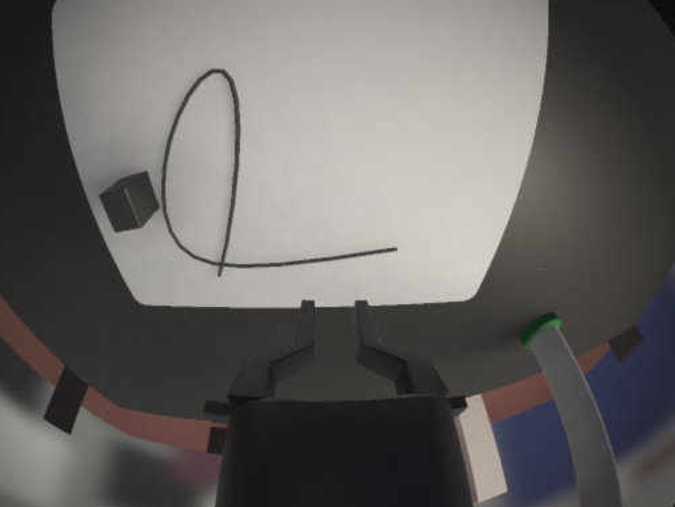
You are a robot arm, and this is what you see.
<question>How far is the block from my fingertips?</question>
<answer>The fingertips are 180 millimeters from the block.</answer>
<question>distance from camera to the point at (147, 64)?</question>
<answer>I'd say 137 millimeters.</answer>
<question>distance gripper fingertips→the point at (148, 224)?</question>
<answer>That's about 217 millimeters.</answer>
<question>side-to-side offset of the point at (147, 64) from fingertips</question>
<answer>140 millimeters to the left.</answer>
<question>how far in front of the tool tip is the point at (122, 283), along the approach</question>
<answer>The point at (122, 283) is 129 millimeters ahead.</answer>
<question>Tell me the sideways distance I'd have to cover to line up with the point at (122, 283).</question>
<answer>It's 257 millimeters to the left.</answer>
